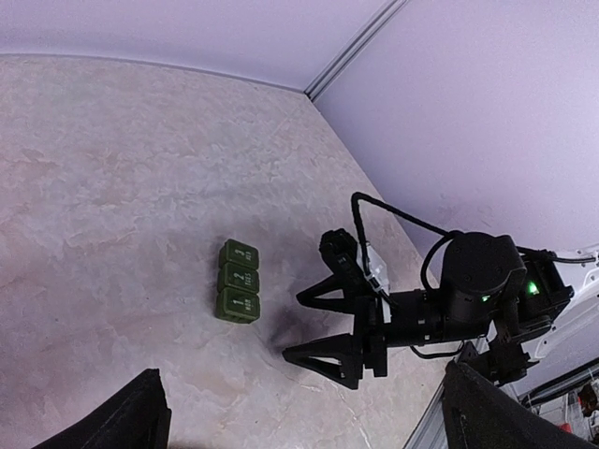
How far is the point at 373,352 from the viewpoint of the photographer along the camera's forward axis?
0.279 meters

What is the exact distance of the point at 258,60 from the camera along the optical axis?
2.198ft

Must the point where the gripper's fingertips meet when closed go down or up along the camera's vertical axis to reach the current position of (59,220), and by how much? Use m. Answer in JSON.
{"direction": "up", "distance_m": 0.055}

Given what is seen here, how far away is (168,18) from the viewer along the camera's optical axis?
452mm

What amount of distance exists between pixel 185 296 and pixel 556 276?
1.213ft

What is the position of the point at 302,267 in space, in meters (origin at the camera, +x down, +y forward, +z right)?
(0.057, 0.443, 0.003)

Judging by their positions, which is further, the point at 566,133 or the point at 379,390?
the point at 566,133

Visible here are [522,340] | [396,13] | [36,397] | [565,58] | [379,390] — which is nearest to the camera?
[36,397]

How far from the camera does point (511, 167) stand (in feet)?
2.038

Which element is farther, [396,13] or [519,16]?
[396,13]

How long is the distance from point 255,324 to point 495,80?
0.698m

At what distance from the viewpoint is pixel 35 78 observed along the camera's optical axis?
1.014 ft

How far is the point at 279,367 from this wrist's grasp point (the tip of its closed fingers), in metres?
0.256

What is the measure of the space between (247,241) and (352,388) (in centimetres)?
21.2

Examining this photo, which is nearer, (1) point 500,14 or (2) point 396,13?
(1) point 500,14

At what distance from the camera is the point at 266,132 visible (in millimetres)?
585

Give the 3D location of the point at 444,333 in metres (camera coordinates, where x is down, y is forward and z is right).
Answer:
(0.103, 0.283, 0.136)

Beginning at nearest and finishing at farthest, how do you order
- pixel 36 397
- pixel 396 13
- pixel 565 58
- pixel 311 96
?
pixel 36 397, pixel 565 58, pixel 396 13, pixel 311 96

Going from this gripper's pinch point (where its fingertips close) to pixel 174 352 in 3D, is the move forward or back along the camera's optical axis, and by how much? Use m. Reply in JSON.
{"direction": "forward", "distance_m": 0.174}

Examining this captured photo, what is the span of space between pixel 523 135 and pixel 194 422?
768 mm

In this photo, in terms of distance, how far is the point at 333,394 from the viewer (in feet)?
1.143

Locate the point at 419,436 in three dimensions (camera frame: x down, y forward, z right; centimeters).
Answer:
(30.2, 38.4, 17.0)

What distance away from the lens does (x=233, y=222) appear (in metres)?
0.410

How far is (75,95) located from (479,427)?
1.631 feet

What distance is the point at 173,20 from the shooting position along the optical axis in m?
0.462

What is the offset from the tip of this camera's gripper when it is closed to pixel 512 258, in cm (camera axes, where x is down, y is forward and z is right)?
(-2.4, 13.0, 16.6)

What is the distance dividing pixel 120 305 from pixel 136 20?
0.448m
